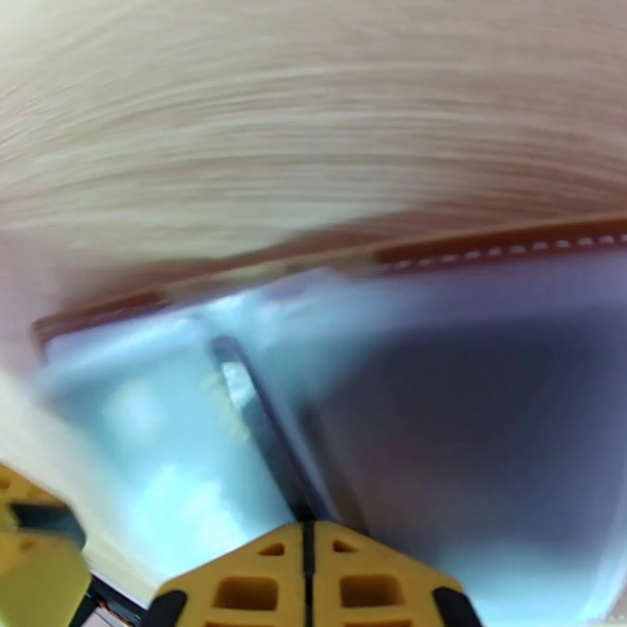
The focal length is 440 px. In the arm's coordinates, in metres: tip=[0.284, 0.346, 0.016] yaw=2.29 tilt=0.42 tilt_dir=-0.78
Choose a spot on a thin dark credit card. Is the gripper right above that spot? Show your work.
Thin dark credit card: pixel (264, 432)
Spot straight below the gripper: (327, 512)
Gap right in the picture ≈ -0.012 m
Gap up in the picture ≈ 0.025 m
Picture right, in the arm's axes = (cos(yaw), sin(yaw)) = (cos(2.29), sin(2.29)) = (-0.659, 0.752)
Picture up, in the arm's axes = (-sin(yaw), cos(yaw)) = (-0.752, -0.659)
Move = gap right × picture right + gap up × picture up = -0.012 × (-0.659, 0.752) + 0.025 × (-0.752, -0.659) = (-0.011, -0.025) m
Target = tip + move = (0.284, 0.346) + (-0.011, -0.025) = (0.273, 0.321) m
Length of the move = √((-0.011)² + (-0.025)²) = 0.027 m
Lined up (within 0.02 m)? 0.027 ≥ 0.02, so no
